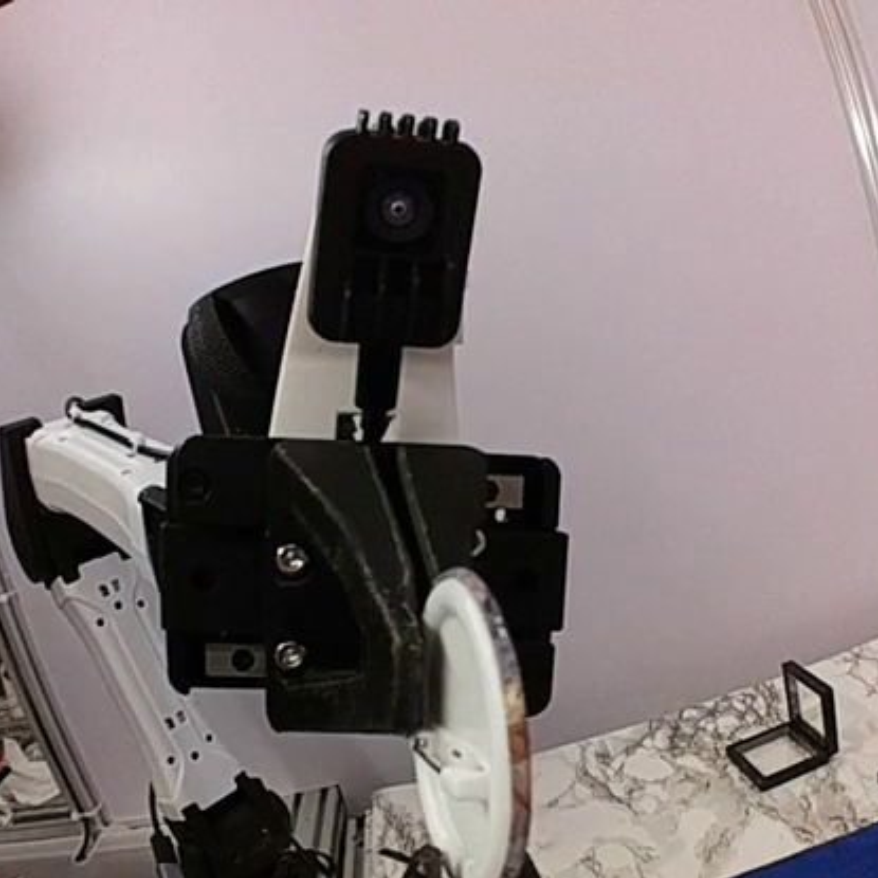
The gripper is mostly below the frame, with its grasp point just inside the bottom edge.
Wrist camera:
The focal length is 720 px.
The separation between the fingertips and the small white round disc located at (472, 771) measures 2.6 cm.
